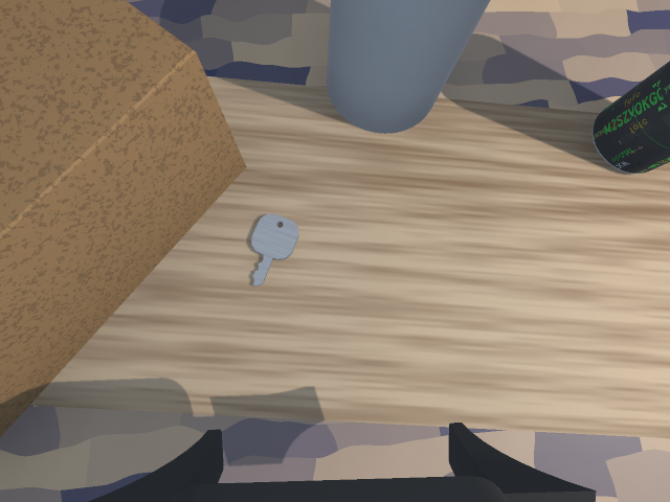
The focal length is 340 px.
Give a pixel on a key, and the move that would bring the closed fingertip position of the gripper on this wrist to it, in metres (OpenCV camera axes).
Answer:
(272,243), offset (-0.039, -0.085, 0.070)

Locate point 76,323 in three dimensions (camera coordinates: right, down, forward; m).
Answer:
(-0.133, 0.037, 0.177)

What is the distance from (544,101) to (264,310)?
246 millimetres

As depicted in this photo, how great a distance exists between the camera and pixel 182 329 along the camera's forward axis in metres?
0.202

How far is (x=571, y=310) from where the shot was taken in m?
0.218

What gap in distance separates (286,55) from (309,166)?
8.7 cm

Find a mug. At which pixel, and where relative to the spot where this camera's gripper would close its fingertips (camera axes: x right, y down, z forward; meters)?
(395, 58), offset (0.029, -0.176, 0.028)

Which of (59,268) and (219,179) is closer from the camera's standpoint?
(59,268)

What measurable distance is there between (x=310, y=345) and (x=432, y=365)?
7.4cm

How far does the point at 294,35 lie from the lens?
0.816ft

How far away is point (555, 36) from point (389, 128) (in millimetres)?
158

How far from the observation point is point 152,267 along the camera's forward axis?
0.671ft

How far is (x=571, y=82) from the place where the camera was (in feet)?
0.833

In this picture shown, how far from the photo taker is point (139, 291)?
0.205m

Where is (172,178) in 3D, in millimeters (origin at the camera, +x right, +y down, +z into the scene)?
(-79, -35, 166)

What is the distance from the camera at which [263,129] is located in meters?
0.231

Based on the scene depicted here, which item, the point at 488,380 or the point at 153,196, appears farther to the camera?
the point at 488,380

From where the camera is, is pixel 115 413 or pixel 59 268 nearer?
pixel 59 268

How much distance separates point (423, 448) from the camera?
19.7cm
